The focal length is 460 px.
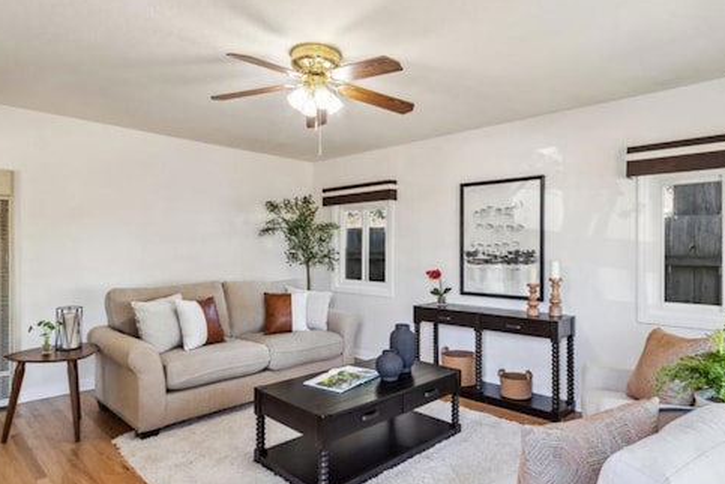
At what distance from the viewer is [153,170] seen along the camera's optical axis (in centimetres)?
467

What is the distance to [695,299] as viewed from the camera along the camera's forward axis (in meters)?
3.10

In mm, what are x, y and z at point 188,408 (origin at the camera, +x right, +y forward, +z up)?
(-1217, 3336, -1168)

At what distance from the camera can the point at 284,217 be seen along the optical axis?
223 inches

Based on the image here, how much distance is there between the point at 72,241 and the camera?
13.7 feet

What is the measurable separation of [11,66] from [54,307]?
2017mm

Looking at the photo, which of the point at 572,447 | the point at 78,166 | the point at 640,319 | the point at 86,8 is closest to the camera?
the point at 572,447

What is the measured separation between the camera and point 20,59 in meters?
2.86

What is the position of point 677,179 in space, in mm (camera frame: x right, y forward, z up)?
(2234, 3165, 440)

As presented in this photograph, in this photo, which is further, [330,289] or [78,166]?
[330,289]

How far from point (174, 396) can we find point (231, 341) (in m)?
0.67

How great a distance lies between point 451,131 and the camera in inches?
174

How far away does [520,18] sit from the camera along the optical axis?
2246mm

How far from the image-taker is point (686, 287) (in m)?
3.14

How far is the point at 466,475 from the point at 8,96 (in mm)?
4130

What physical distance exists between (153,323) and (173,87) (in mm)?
1712

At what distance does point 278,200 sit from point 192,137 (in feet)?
4.13

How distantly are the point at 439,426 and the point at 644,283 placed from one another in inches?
71.4

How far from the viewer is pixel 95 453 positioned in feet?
9.75

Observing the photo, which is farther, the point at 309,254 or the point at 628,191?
the point at 309,254

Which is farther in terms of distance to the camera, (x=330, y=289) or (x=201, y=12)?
(x=330, y=289)

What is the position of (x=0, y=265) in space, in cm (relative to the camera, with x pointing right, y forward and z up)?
(-281, 378, -18)

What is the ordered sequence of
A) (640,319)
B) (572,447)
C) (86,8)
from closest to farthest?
(572,447) < (86,8) < (640,319)
